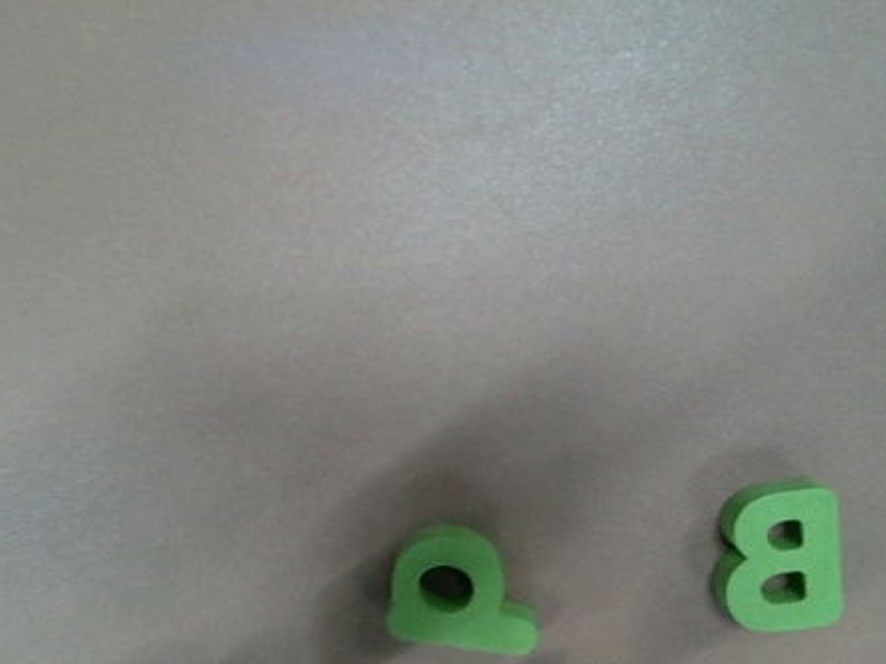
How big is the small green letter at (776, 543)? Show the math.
True size ≈ 3.2 cm
Edge pixels: (776, 482), (776, 630)
Size in pixels = 630 − 482 = 148 px
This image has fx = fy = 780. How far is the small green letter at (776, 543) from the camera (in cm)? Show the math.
Depth = focal length × true size ÷ size in pixels = 780 × 3.2 ÷ 148 = 16.9 cm
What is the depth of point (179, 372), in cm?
16.2
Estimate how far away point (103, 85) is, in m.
0.152
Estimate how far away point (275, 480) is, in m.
0.166
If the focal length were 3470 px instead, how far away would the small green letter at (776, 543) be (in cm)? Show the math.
Depth = focal length × true size ÷ size in pixels = 3470 × 3.2 ÷ 148 = 75.0 cm
